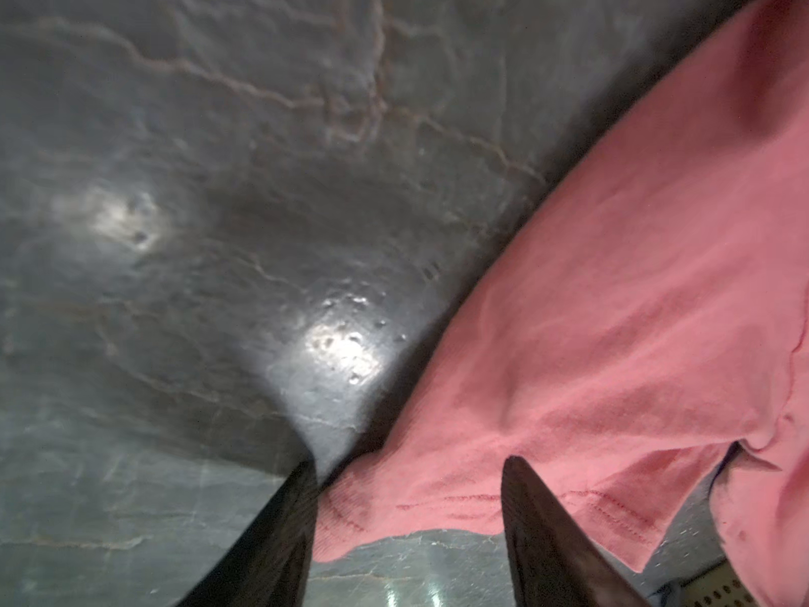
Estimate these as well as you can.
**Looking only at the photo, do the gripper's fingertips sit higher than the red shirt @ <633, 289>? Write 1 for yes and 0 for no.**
0.

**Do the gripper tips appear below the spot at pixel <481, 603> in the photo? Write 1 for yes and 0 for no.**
0.

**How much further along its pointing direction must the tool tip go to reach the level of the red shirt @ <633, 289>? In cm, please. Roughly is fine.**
1 centimeter.

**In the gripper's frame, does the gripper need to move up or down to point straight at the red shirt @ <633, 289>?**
Move up.

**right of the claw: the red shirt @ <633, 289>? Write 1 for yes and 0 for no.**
1

